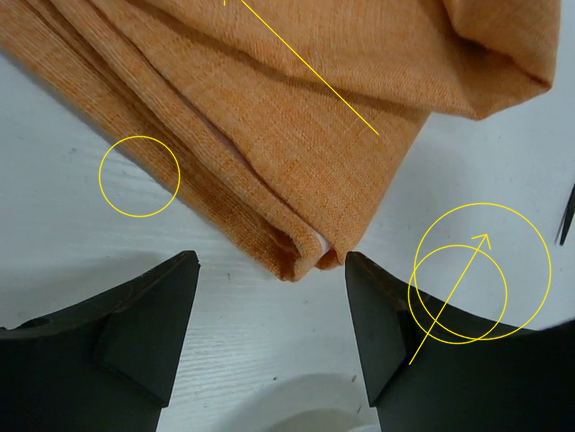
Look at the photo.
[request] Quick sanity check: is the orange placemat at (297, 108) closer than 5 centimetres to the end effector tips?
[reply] No.
